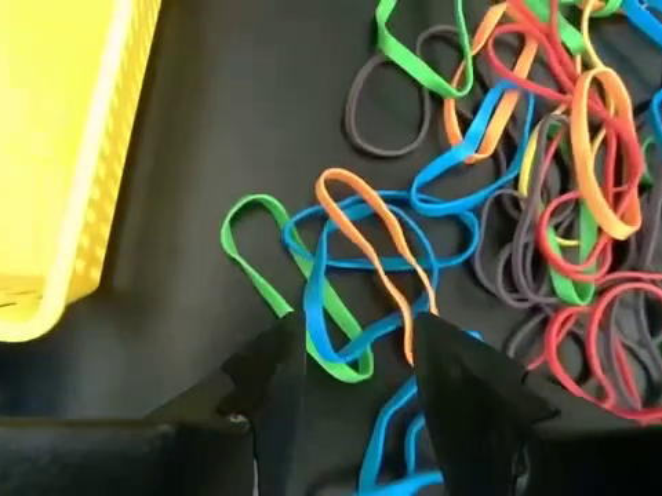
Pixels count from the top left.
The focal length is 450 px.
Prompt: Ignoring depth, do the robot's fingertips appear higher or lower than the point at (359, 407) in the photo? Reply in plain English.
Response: In the photo, the robot's fingertips appear higher than the point at (359, 407).

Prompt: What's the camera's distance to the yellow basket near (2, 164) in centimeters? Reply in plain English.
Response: From the lens, the yellow basket near (2, 164) is about 15.5 cm away.

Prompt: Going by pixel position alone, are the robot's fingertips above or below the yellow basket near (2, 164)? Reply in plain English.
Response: In the picture, the robot's fingertips are below the yellow basket near (2, 164).

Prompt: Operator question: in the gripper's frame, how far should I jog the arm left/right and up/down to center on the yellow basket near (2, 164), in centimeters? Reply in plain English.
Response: Aligning the claw with the yellow basket near (2, 164) in gripper coordinates takes 12.3 cm to the left and 3.1 cm up.

